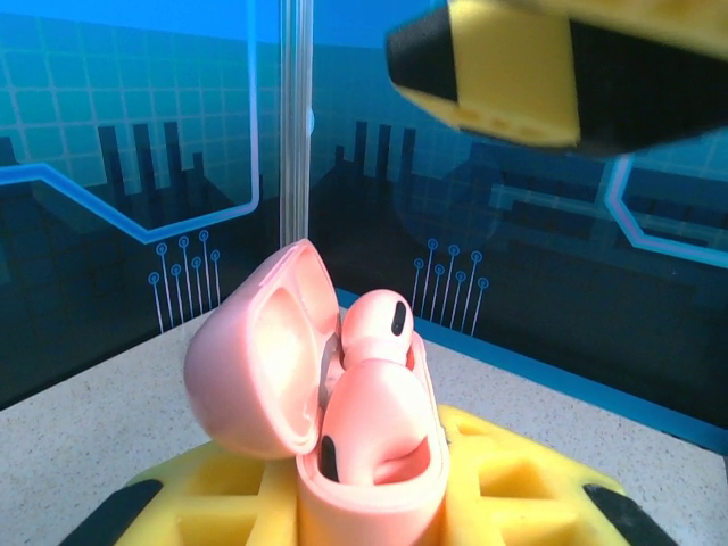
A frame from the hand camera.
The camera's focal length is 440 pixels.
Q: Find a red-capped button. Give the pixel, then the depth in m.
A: Not visible.
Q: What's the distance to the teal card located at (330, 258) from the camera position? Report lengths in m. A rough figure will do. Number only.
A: Not in this picture.
Q: Give a pixel on the pink charging case, and its distance along the optical axis in m.
A: (369, 513), 0.05 meters
